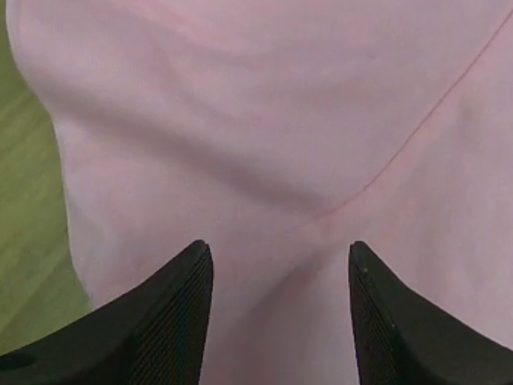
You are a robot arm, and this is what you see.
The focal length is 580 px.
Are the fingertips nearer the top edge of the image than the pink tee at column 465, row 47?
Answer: no
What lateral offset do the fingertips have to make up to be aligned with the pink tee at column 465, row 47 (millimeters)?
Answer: right 56 mm
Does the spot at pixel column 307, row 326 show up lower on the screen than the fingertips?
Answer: yes
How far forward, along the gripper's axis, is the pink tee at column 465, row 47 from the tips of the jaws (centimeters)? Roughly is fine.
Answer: 6 cm
